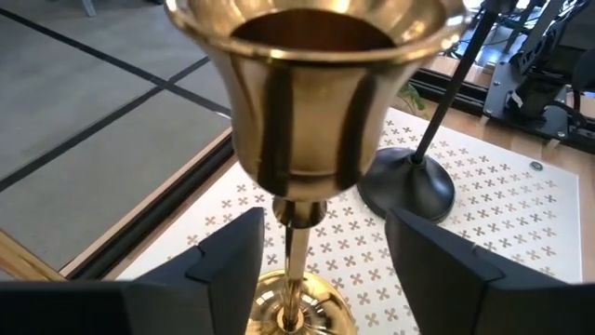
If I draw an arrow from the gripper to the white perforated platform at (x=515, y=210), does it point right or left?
Right.
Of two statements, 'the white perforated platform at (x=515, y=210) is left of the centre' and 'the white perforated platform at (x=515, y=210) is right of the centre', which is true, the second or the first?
The second.
